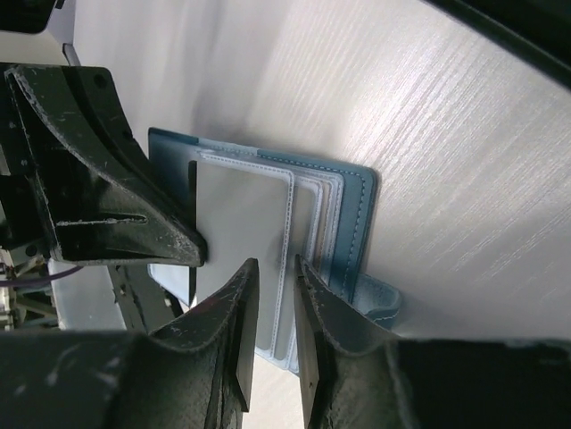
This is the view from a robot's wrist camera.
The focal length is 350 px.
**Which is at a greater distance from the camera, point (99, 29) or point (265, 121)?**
point (99, 29)

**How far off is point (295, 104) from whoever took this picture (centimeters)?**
16.0 centimetres

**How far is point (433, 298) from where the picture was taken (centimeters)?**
11.6 centimetres

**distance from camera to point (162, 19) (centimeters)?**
26.7 centimetres

